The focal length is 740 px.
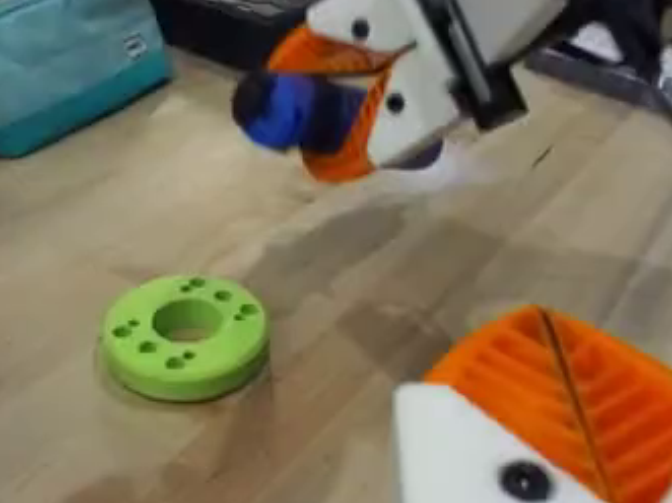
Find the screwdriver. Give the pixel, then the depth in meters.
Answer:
[277,112], 0.366 meters

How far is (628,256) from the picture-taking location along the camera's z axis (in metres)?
0.541

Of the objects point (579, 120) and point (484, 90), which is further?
point (579, 120)

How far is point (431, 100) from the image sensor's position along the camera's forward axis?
0.366m

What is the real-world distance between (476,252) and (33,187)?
0.321 metres

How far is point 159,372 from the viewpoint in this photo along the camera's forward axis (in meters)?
0.372

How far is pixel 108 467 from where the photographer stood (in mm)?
345

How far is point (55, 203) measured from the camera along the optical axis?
530 millimetres

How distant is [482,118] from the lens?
14.12 inches

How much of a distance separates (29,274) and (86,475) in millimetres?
167

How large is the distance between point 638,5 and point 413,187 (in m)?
0.366

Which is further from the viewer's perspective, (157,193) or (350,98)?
(157,193)

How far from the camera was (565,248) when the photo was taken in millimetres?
541

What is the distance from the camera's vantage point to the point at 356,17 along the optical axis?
1.229 ft

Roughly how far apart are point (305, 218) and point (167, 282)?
14.1 centimetres

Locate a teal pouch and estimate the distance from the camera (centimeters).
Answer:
(43, 53), 59.1 centimeters

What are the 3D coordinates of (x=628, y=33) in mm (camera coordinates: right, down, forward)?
(93, -69, 237)

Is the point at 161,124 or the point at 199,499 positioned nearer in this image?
the point at 199,499

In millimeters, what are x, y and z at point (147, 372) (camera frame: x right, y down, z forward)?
(-95, 61, 372)
